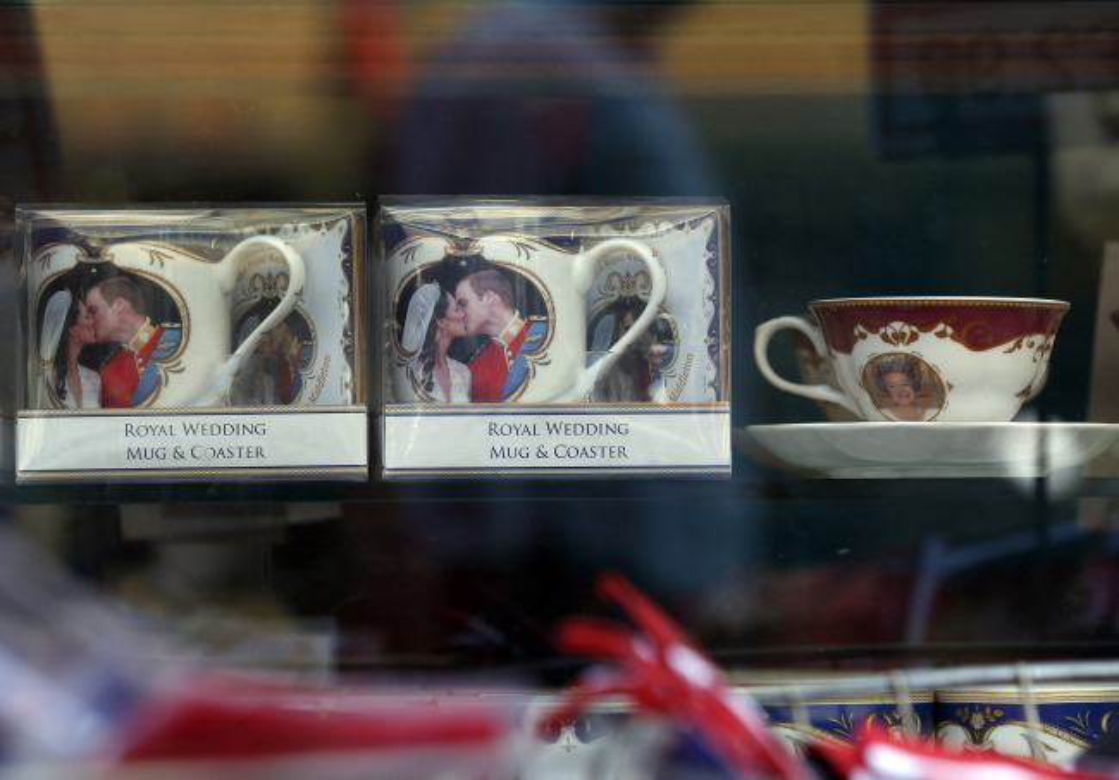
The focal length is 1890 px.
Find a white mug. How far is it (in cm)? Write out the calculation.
Pixel: (143, 322)
Opposite edges: (30, 346), (302, 288)
Apparent span = sqrt((302 - 30)^2 + (346 - 288)^2) = 278 px
Physical span ≈ 11.4 cm
Depth = focal length * physical span / apparent span = 1890 * 11.4 / 278 = 77.5 cm
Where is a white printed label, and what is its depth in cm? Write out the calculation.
Pixel: (191, 445)
Opposite edges: (19, 445), (364, 441)
Apparent span = sqrt((364 - 19)^2 + (445 - 441)^2) = 345 px
Physical span ≈ 14.1 cm
Depth = focal length * physical span / apparent span = 1890 * 14.1 / 345 = 77.2 cm
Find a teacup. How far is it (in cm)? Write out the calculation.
Pixel: (923, 353)
Opposite edges: (754, 357), (1050, 350)
Apparent span = sqrt((1050 - 754)^2 + (357 - 350)^2) = 296 px
Physical span ≈ 12.5 cm
Depth = focal length * physical span / apparent span = 1890 * 12.5 / 296 = 79.8 cm
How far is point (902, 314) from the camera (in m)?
0.799
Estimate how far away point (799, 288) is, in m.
0.914
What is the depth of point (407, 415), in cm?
77.5
